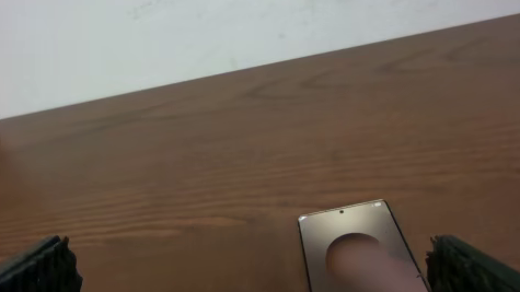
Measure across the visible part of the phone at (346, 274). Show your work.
Physical size ≈ 7.8 cm
Opposite edges: (309, 282), (415, 262)
Size in pixels = √((415 − 309)² + (282 − 262)²) = 108 px
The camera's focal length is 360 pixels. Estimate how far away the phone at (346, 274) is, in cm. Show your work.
Distance = focal length × physical size / size in pixels = 360 × 7.8 / 108 = 26.0 cm
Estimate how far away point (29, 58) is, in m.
0.601
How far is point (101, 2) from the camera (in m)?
0.554
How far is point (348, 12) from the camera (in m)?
0.567
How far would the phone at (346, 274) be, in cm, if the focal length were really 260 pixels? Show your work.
Distance = focal length × physical size / size in pixels = 260 × 7.8 / 108 = 18.8 cm
